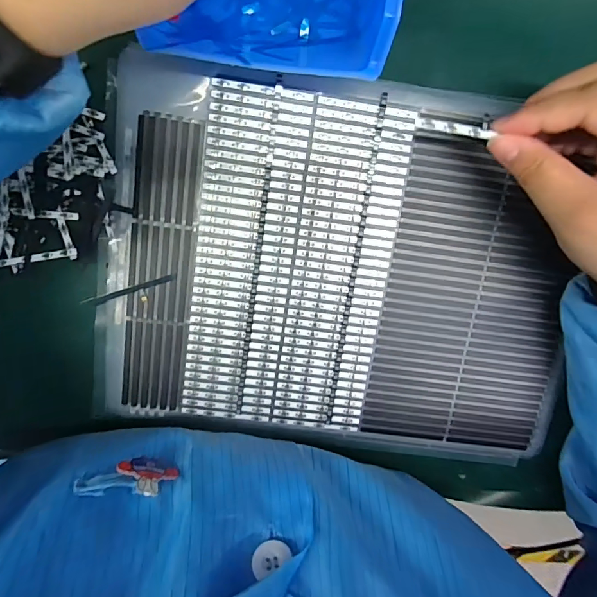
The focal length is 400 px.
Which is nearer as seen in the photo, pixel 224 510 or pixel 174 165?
pixel 224 510

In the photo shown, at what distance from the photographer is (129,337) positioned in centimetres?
26.3

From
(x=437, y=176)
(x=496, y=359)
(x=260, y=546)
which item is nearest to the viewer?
(x=260, y=546)

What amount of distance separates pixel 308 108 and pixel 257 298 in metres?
0.120

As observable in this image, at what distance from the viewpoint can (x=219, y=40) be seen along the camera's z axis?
21.7 centimetres

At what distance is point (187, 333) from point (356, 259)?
120 mm

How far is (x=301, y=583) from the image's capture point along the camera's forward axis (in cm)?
19.1

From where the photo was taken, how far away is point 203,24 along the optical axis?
8.74 inches

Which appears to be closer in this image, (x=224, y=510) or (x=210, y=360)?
(x=224, y=510)

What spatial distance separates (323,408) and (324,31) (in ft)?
0.771

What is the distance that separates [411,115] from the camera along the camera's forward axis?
24.0 centimetres

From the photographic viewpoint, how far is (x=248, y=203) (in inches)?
9.79

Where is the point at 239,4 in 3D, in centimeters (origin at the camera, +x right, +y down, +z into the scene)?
(-3.4, -16.7, 22.9)

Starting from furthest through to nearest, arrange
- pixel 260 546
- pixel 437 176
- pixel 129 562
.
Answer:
pixel 437 176
pixel 260 546
pixel 129 562

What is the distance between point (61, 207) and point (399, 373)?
0.242 meters

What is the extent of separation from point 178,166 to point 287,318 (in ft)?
0.379

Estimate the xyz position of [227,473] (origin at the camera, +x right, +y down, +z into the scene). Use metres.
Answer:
(-0.039, 0.096, 0.221)

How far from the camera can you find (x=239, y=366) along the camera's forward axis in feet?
0.887

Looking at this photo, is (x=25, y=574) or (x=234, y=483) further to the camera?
(x=234, y=483)

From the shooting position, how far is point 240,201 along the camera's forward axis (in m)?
0.248

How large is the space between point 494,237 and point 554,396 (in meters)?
0.123

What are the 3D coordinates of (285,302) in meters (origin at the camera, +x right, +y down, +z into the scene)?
(-0.009, 0.003, 0.262)

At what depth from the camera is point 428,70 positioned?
24.8 centimetres
